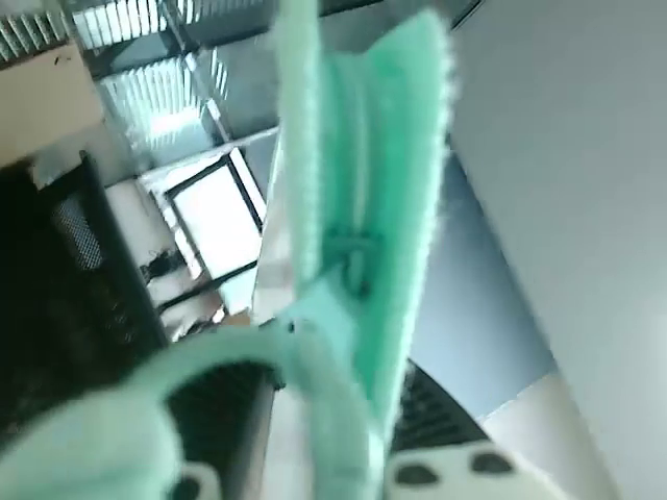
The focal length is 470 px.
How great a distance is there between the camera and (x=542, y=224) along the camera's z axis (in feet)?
5.650

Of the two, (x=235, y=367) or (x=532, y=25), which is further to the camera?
(x=532, y=25)

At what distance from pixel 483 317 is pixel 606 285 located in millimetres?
588

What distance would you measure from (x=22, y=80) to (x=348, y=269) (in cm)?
119.5

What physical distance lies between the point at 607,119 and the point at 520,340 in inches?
41.58

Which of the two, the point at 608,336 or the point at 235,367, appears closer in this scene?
the point at 235,367

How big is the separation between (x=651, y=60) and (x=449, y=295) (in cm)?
112.3

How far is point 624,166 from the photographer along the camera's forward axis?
4.603 ft

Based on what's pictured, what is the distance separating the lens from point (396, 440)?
8.6 cm

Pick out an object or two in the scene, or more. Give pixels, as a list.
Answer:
- green zipper band [365, 208]

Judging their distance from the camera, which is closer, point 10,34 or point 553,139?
point 10,34

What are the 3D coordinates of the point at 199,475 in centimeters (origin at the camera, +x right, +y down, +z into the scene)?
(-2.4, 3.8, 7.9)

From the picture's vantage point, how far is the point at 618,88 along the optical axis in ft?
4.425

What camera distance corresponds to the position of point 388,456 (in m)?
0.082

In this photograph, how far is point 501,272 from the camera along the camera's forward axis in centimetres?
208.2

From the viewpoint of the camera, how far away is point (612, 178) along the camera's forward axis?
1.447 meters

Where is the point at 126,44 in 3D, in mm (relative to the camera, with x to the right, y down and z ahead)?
(-518, -495, 1131)

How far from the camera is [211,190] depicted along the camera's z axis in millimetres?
1865
